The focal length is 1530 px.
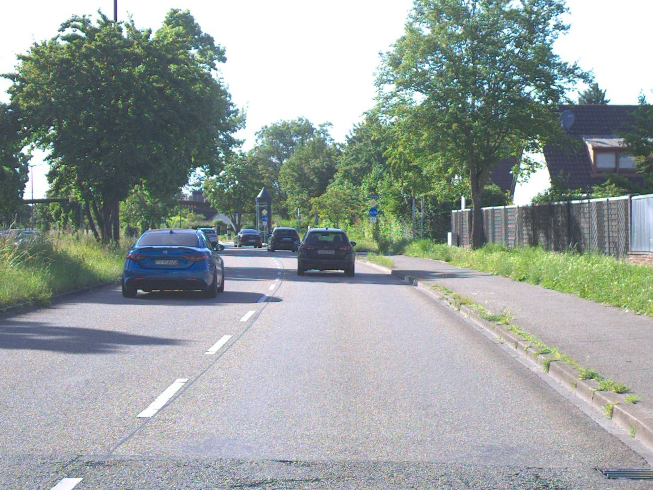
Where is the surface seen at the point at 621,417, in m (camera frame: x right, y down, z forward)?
(2.39, 1.39, 12.37)

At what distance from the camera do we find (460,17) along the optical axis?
57293 mm

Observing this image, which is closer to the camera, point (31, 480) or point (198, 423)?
point (31, 480)

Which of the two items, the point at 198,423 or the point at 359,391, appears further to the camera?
the point at 359,391

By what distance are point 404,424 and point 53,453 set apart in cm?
301

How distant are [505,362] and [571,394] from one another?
3.63 m

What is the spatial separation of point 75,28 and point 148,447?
42.3m

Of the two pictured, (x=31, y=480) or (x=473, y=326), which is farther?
(x=473, y=326)

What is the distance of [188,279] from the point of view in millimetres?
29923

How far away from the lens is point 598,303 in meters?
28.0

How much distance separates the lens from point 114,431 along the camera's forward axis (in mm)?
11583

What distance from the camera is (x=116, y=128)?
50.7 meters

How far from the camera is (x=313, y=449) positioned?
10.8 meters

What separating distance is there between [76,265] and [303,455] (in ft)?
79.2

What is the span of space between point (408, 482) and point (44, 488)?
218 centimetres

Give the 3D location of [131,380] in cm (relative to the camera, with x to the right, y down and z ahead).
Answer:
(-193, 133, 1522)

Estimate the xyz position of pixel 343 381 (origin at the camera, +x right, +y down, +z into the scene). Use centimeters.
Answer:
(17, 137, 1556)

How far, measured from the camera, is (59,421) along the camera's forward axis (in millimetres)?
12145

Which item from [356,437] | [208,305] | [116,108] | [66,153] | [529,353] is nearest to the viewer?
[356,437]

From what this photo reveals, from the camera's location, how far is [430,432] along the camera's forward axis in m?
11.8

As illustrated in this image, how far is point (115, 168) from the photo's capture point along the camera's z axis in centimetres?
5014

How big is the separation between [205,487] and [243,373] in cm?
686

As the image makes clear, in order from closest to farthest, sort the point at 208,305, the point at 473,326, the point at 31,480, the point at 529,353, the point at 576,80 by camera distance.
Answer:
1. the point at 31,480
2. the point at 529,353
3. the point at 473,326
4. the point at 208,305
5. the point at 576,80
